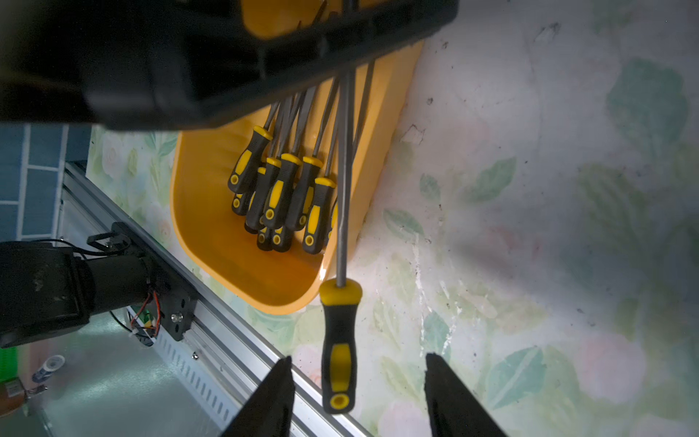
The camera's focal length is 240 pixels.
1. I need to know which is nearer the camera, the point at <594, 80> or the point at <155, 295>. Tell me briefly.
The nearer one is the point at <594, 80>.
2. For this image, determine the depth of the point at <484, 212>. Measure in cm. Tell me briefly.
It's roughly 16.8 cm from the lens.
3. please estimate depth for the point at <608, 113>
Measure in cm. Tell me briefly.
14.0 cm from the camera.
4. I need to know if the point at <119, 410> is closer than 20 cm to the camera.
No.
